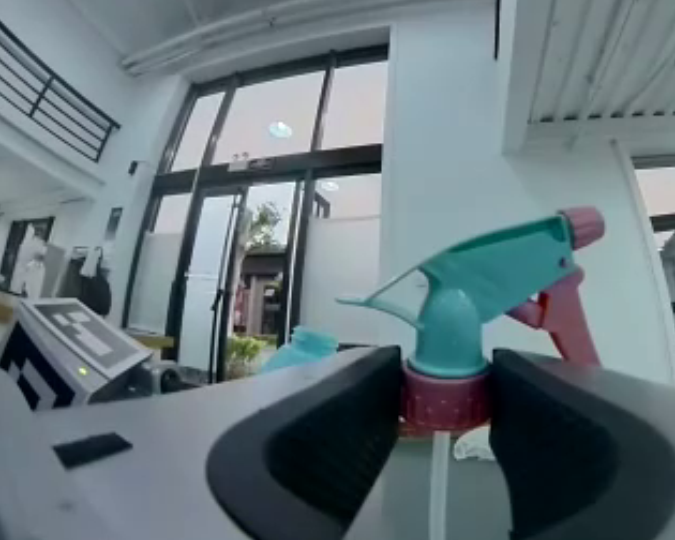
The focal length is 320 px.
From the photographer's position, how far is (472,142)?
103.32 inches

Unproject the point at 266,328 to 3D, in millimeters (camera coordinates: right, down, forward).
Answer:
(-733, 609, 3567)

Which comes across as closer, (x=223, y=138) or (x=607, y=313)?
(x=607, y=313)

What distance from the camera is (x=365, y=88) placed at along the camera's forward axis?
360.2 centimetres

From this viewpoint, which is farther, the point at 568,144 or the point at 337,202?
the point at 337,202

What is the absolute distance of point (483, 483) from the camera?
187.2 centimetres

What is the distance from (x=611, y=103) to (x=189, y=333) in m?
4.95

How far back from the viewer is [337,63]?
3.86 metres

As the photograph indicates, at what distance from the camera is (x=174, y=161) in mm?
4673

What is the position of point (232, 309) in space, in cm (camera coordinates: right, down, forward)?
(-115.1, 44.6, 378.0)

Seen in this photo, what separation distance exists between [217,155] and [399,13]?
119.38 inches

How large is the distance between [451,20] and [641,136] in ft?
8.72

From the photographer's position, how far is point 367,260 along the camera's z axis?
3.18m

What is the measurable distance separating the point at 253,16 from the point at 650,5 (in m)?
4.53

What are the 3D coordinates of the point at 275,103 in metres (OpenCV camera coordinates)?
(-0.941, -2.151, 4.133)

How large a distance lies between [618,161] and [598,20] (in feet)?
4.49

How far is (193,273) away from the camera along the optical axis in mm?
4052

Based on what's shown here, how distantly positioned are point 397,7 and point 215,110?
9.873 ft

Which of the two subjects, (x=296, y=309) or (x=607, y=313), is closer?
(x=607, y=313)

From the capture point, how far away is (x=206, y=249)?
4.05m

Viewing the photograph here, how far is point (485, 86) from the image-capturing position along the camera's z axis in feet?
8.73
